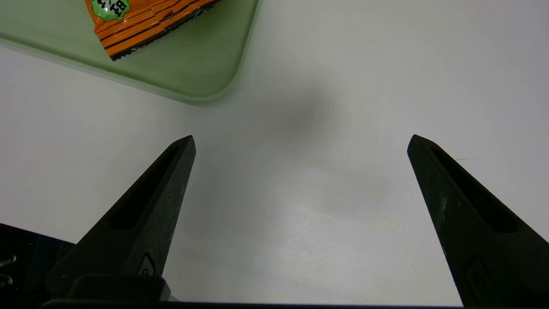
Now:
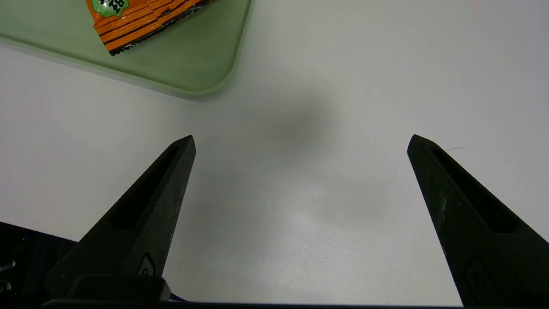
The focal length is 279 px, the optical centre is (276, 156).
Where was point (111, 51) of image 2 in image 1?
[112, 56]
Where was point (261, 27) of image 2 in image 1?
[266, 31]
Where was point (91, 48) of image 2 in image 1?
[94, 52]
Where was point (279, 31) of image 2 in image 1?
[284, 36]
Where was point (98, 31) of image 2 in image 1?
[99, 35]
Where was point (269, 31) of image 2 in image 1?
[274, 35]
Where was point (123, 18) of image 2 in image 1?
[125, 21]
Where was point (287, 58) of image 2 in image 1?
[292, 63]
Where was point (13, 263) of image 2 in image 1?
[14, 258]
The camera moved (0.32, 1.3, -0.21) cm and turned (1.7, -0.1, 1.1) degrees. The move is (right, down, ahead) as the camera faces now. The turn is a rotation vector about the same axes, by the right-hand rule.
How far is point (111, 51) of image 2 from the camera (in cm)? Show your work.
In image 1: (112, 56)
Lens distortion: small
With the camera's turn undone = (112, 56) rotated by (-1.7, 0.1, -1.1) degrees = (112, 68)
Disparity in y = 68 - 51 = 17 px
Pixels from centre = 68 - 156 = -88 px
Depth = (focal length * move down - pixels from centre * move ahead) / disparity = (279 * 1.3 - (-88) * (-0.21)) / 17 = (362.7 - 18.48) / 17 = 344.22 / 17 = 20.2 cm
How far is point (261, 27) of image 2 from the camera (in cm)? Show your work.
In image 1: (266, 31)
Lens distortion: small
With the camera's turn undone = (266, 31) rotated by (-1.7, 0.1, -1.1) degrees = (264, 41)
Disparity in y = 41 - 27 = 14 px
Pixels from centre = 41 - 156 = -115 px
Depth = (focal length * move down - pixels from centre * move ahead) / disparity = (279 * 1.3 - (-115) * (-0.21)) / 14 = (362.7 - 24.15) / 14 = 338.55 / 14 = 24.2 cm
